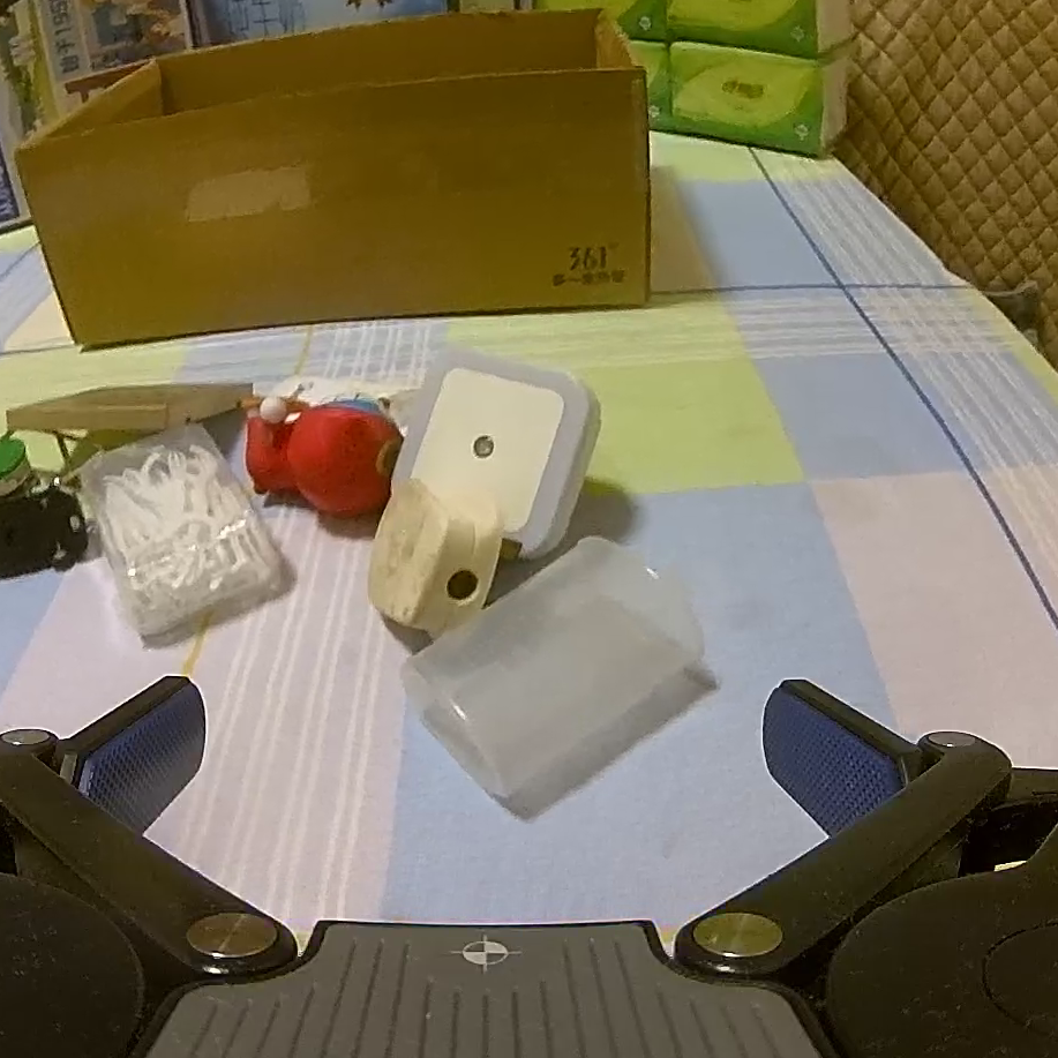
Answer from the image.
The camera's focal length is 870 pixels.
Which of the two, the cardboard box @ <443, 163> or the frosted plastic container @ <585, 658>, is physically smaller?

the frosted plastic container

Given that the frosted plastic container @ <585, 658> won't move, must the green tissue pack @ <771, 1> go left or right to reach it?

left

in the photo, does the cardboard box @ <443, 163> have to go down or up to get to the green tissue pack?

up

To place the green tissue pack at the cardboard box @ <443, 163>, which direction across the image would it travel, left or right?

left

